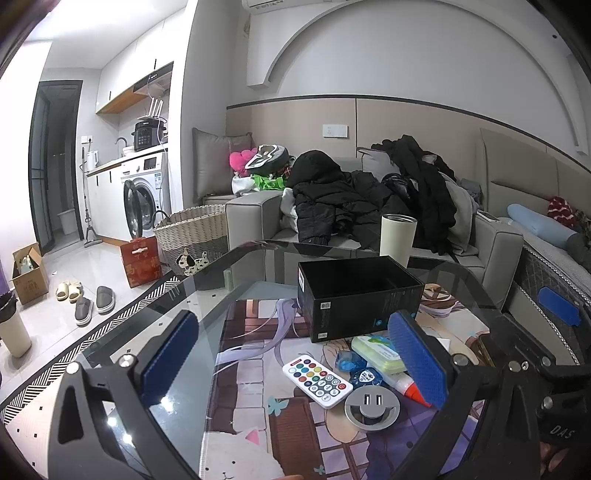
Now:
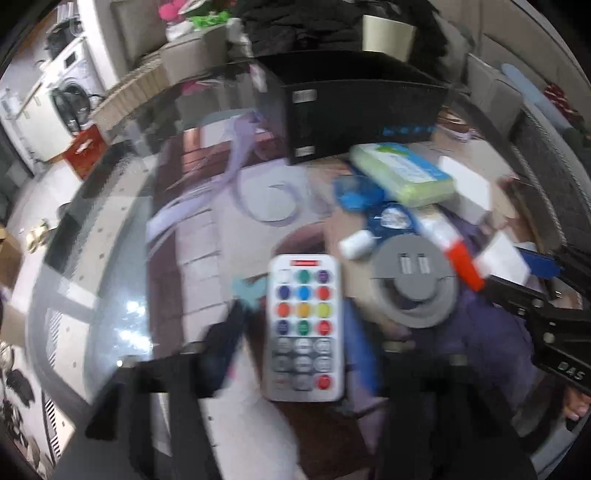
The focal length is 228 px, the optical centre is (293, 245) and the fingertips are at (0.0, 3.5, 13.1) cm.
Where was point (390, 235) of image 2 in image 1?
[363, 385]
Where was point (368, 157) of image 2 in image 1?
[362, 344]
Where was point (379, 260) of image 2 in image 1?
[351, 397]
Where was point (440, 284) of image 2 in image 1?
[390, 410]
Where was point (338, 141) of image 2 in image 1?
[345, 330]
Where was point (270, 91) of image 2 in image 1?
[306, 293]
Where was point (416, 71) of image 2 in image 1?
[408, 272]
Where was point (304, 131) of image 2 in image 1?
[324, 323]
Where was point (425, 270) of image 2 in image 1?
[380, 403]
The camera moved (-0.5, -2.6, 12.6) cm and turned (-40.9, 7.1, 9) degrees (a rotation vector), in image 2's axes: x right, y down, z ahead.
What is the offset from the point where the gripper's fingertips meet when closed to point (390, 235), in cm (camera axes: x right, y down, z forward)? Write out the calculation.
Same point in image 1: (363, 385)
Lens distortion: too large to triangulate
Depth by eye ≈ 13.2 cm
Right of the camera ≈ 6.0 cm
Down from the camera ≈ -0.6 cm
From the fingertips = (right, down, depth) - fingertips = (6.0, -0.6, 13.2) - (0.0, 3.5, 13.1) = (6.0, -4.1, 0.1) cm
Between the fingers? no
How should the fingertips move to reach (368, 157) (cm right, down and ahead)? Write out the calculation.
Same point in image 1: (362, 344)
Lens distortion: too large to triangulate
Depth by eye ≈ 15.5 cm
Right of the camera ≈ 5.6 cm
Down from the camera ≈ -6.6 cm
From the fingertips = (right, down, depth) - fingertips = (5.6, -6.6, 15.5) - (0.0, 3.5, 13.1) = (5.6, -10.1, 2.4) cm
Between the fingers? no
